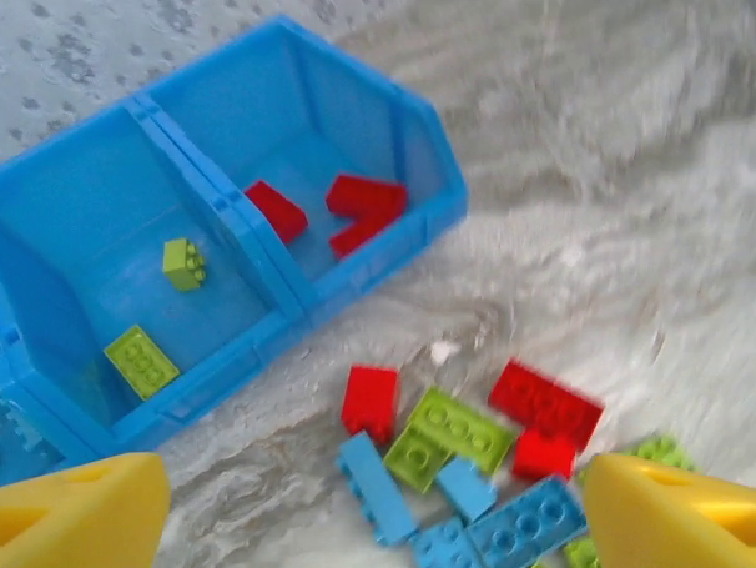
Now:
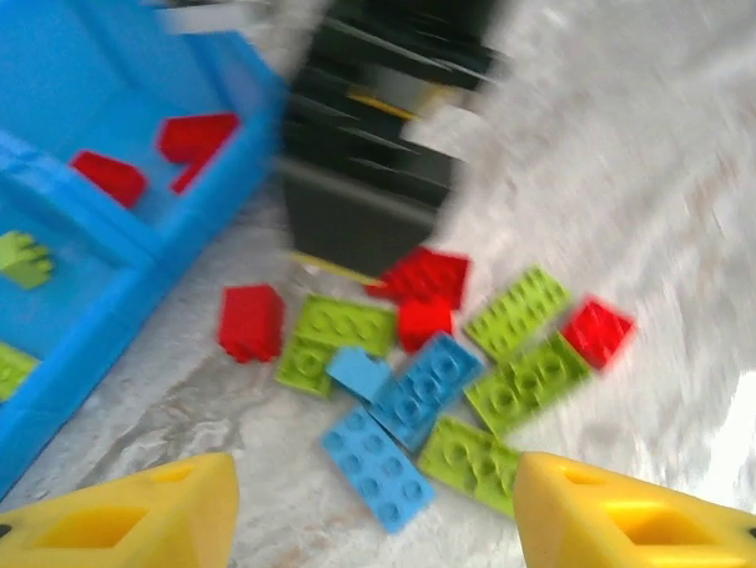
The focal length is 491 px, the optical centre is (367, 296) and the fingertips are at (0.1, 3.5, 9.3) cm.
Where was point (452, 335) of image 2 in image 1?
[567, 481]
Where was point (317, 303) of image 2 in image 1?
[437, 397]
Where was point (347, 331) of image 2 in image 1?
[460, 435]
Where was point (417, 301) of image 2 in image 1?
[538, 431]
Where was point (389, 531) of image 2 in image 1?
out of view
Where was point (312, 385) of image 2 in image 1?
[413, 476]
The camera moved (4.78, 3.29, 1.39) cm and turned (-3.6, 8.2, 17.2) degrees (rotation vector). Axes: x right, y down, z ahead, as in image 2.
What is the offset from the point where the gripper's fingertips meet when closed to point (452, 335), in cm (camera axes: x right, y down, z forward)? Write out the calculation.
Match in image 1: (567, 481)
Lens distortion: small
Corrected for the turn = (567, 481) rotated by (3.6, -8.2, -17.2) degrees = (525, 386)
Parallax in x = 525 - 452 = 73 px
Pixels from centre = 525 - 367 = 158 px
Depth = (focal length · move right - pixels from centre · move ahead) / parallax = (491 · 4.78 - 158 · 1.39) / 73 = (2346.98 - 219.62) / 73 = 2127.36 / 73 = 29.1 cm
Right of the camera = (x - centre x) · depth / focal length = (452 - 367) · 29.1 / 491 = 5.0 cm
Down from the camera = (y - centre y) · depth / focal length = (335 - 296) · 29.1 / 491 = 2.3 cm
Offset = (right, down, depth) - fingertips = (5.0, 2.3, 29.1) - (0.1, 3.5, 9.3) = (4.9, -1.2, 19.8) cm
Between the fingers? no
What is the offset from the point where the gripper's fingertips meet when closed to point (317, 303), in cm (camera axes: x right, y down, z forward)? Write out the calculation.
Match in image 1: (437, 397)
Lens distortion: small
Corrected for the turn = (437, 397) rotated by (3.6, -8.2, -17.2) degrees = (388, 350)
Parallax in x = 388 - 317 = 71 px
Pixels from centre = 388 - 367 = 21 px
Depth = (focal length · move right - pixels from centre · move ahead) / parallax = (491 · 4.78 - 21 · 1.39) / 71 = (2346.98 - 29.19) / 71 = 2317.79 / 71 = 32.6 cm
Right of the camera = (x - centre x) · depth / focal length = (317 - 367) · 32.6 / 491 = -3.3 cm
Down from the camera = (y - centre y) · depth / focal length = (303 - 296) · 32.6 / 491 = 0.5 cm
Offset = (right, down, depth) - fingertips = (-3.3, 0.5, 32.6) - (0.1, 3.5, 9.3) = (-3.4, -3.0, 23.3) cm
Between the fingers? no
